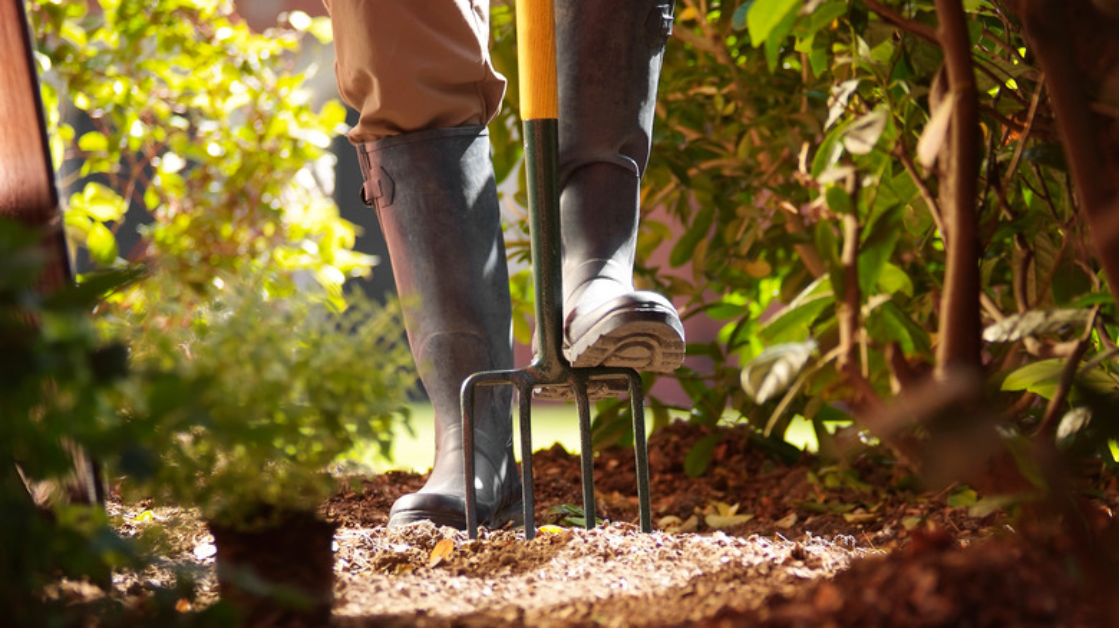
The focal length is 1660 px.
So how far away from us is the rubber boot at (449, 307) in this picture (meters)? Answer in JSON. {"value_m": 1.910}
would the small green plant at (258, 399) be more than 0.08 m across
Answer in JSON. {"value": true}
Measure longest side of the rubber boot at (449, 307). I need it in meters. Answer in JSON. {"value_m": 0.456}
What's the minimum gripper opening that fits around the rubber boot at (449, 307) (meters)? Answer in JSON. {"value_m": 0.117}
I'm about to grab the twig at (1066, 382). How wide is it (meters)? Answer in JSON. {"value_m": 0.008}
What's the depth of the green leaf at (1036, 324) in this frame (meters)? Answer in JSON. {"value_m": 1.117}
